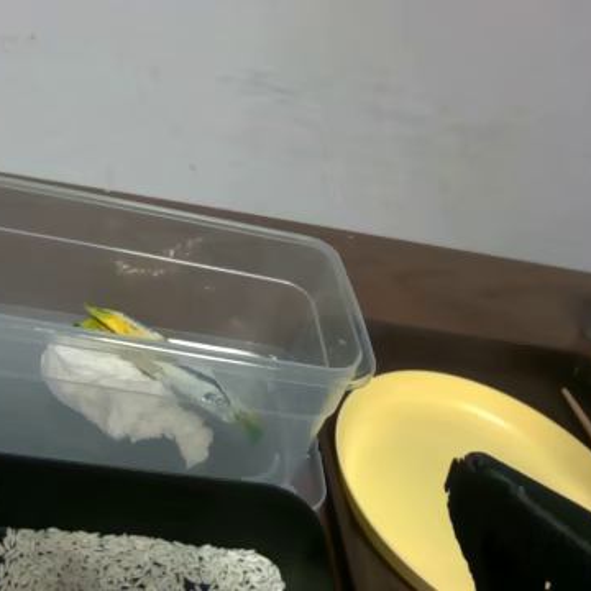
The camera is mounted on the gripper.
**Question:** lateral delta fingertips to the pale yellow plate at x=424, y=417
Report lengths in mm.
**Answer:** Right 142 mm

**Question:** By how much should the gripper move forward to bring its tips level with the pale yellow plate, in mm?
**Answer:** 223 mm

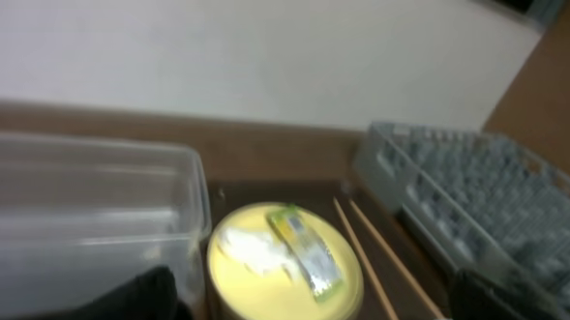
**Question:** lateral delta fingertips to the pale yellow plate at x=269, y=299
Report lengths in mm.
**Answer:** Left 46 mm

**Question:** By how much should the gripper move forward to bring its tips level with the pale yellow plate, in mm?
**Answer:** 179 mm

